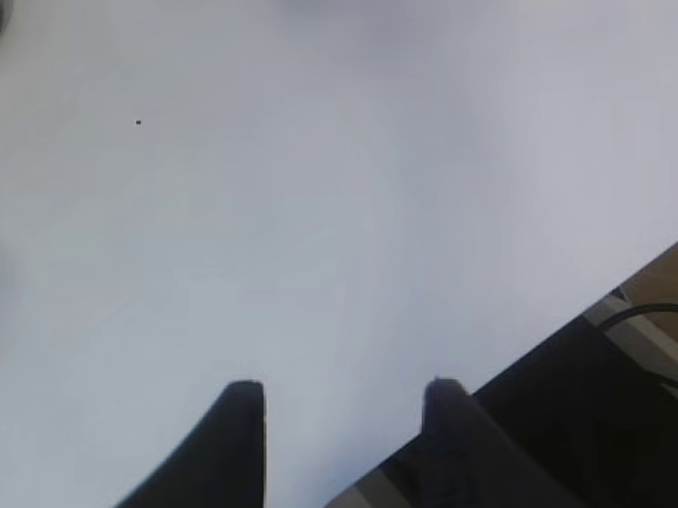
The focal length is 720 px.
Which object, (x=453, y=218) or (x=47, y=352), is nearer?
(x=47, y=352)

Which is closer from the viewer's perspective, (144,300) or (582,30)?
(144,300)

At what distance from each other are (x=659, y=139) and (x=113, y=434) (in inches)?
11.64

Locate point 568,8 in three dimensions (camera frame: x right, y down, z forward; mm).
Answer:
(110, -118, 347)

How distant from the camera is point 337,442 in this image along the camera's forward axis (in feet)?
1.125

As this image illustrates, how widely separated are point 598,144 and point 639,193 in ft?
0.108

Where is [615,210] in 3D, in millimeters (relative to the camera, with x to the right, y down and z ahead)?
(137, -22, 359)

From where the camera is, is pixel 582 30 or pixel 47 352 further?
pixel 582 30

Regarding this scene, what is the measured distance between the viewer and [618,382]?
2.008 ft

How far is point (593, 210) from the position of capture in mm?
357

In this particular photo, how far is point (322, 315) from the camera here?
33.8 cm

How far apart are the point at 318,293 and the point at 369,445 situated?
0.254ft

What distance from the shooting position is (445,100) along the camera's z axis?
0.340m

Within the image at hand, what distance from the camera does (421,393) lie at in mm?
348

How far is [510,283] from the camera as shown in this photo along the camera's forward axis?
0.352m

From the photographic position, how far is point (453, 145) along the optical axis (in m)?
0.342

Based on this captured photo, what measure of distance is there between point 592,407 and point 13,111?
19.03 inches

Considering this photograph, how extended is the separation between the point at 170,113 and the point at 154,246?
6.0 cm

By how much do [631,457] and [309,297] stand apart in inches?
13.39

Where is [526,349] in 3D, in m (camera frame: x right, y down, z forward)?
(0.092, 0.047, 0.356)

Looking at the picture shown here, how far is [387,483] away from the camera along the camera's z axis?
74.1 centimetres
